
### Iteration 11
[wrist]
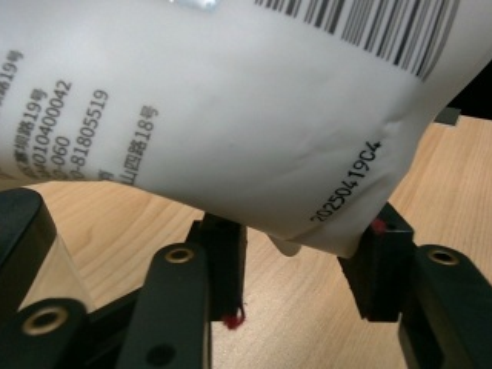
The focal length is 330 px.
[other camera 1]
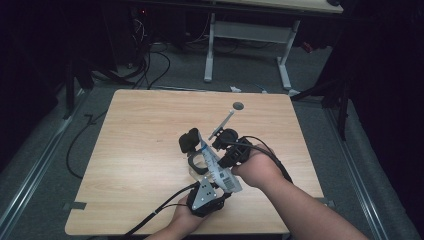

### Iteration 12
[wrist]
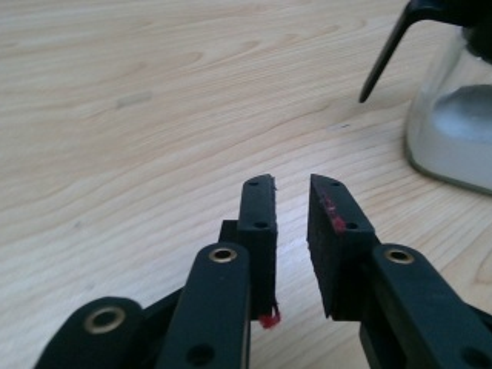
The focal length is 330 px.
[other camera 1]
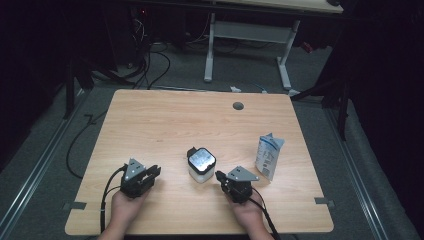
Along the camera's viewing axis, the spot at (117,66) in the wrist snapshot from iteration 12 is 0.231 meters out.
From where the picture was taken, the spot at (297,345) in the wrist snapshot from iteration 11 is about 0.152 meters away.
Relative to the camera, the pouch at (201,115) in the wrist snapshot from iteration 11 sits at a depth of 0.062 meters.
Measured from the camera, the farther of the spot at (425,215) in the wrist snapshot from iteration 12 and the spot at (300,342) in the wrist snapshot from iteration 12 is the spot at (425,215) in the wrist snapshot from iteration 12.
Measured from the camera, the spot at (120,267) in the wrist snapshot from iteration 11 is 0.199 meters away.
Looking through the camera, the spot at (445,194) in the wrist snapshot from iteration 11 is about 0.238 meters away.
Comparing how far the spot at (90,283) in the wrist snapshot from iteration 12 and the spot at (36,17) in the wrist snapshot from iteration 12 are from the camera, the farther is the spot at (36,17) in the wrist snapshot from iteration 12.
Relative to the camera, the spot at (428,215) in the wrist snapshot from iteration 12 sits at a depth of 0.161 meters.
